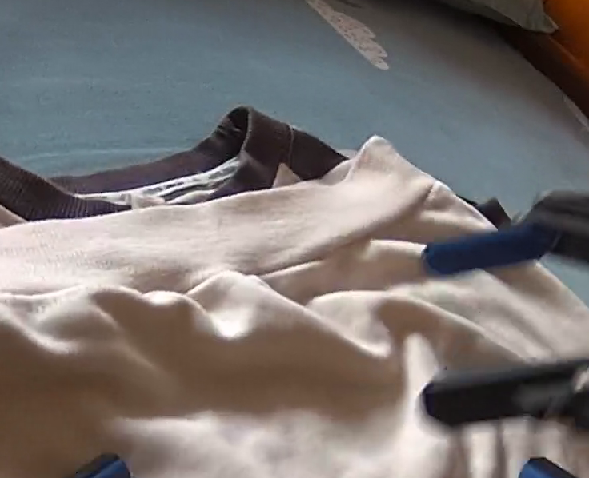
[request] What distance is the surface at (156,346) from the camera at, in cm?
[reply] 17cm
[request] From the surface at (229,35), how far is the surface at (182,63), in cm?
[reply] 8cm
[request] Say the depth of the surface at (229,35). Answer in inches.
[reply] 17in
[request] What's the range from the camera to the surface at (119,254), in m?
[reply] 0.20m
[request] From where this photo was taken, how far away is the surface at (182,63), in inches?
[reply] 14in
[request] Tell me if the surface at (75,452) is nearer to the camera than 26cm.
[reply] yes
